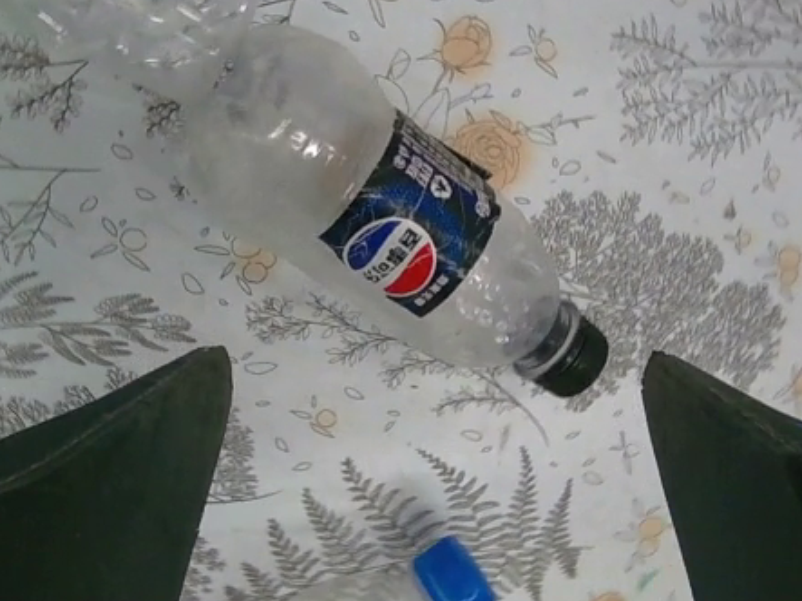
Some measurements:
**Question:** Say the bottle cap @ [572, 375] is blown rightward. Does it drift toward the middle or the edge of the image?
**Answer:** the edge

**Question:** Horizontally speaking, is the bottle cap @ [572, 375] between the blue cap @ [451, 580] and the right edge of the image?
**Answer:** yes

